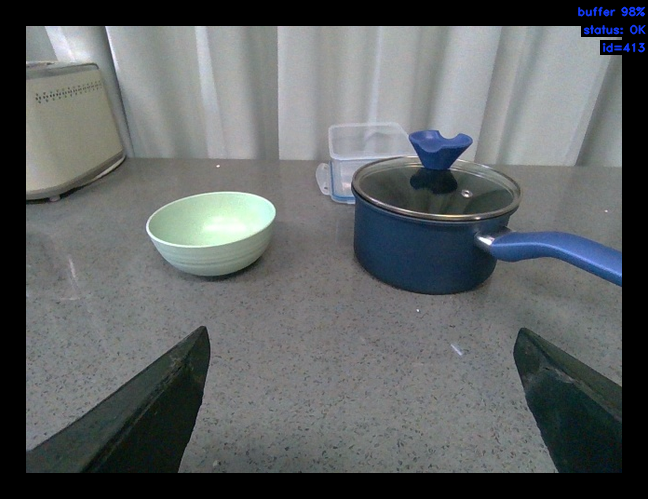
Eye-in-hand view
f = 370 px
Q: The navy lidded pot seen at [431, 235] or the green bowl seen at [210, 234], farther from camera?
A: green bowl
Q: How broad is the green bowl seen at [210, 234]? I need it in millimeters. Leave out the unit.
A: 121
